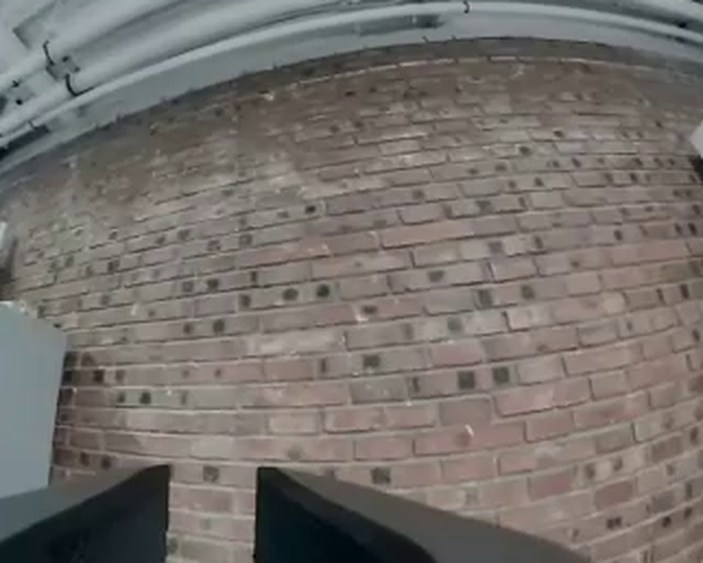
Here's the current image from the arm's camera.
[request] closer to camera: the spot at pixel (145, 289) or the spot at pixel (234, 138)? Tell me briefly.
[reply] The spot at pixel (145, 289).
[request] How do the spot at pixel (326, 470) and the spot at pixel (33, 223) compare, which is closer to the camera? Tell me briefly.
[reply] The spot at pixel (326, 470) sits closer.
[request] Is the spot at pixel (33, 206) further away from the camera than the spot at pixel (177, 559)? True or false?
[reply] true
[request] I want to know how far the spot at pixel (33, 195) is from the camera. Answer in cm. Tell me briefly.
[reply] It's about 96.1cm away.
